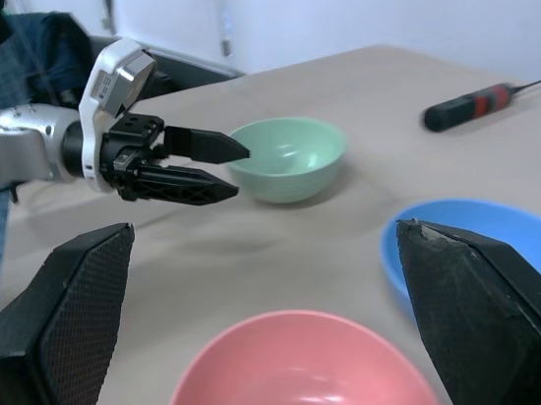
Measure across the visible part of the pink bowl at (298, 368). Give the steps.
Physical size ~ 12.6 cm
Edge pixels: (188, 368), (415, 368)
Apparent size = 415 - 188 = 227 px
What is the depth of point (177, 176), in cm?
27.3
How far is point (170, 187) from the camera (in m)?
0.275
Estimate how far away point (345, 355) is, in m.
0.241
